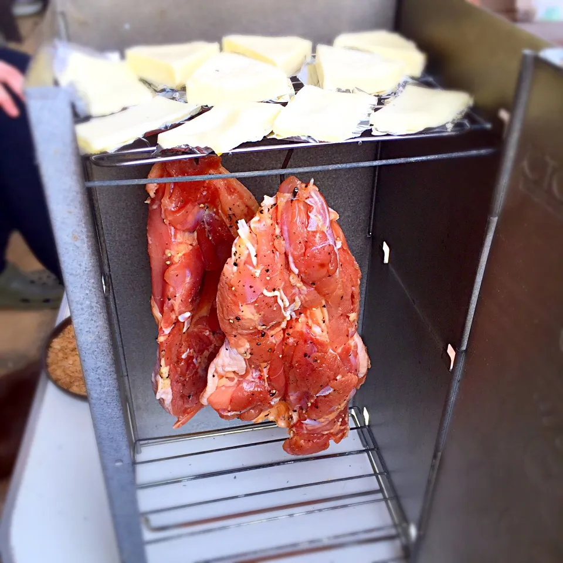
Tell me the distance between the camera and the metal wire rack at <289, 146>. In centimeters, please.
Answer:
54.0 centimetres
What depth does the camera see the raw chicken meat piece at <290, 322> at in centimeters?
Answer:
65.6 centimetres
How far is the slice of cheese at <130, 124> located from the raw chicken meat piece at <290, 322> in centimeters?
Answer:
21.6 centimetres
